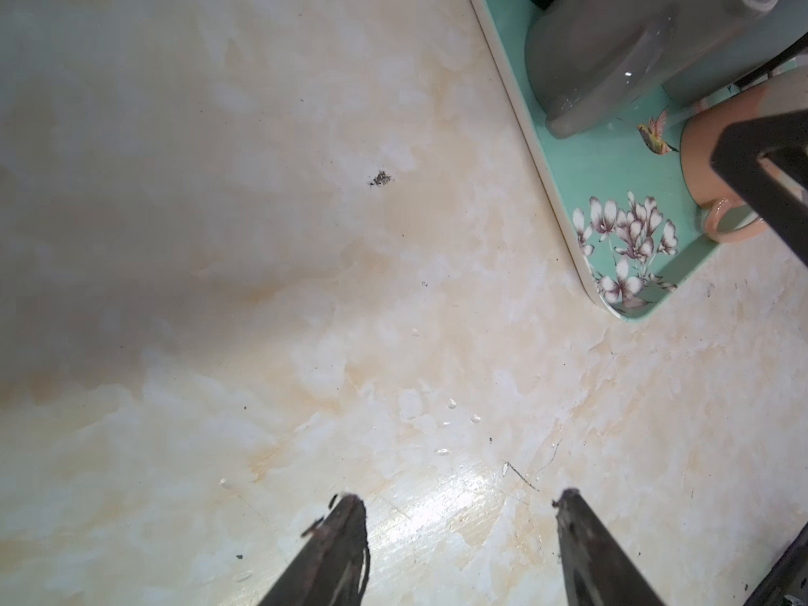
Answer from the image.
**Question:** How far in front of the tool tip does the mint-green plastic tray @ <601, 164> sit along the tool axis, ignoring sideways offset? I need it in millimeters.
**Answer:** Around 239 mm.

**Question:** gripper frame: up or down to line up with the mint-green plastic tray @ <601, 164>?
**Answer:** Up.

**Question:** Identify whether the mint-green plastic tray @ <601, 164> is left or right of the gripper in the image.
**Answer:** Right.

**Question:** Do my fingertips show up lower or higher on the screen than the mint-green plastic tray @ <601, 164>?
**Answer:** Lower.

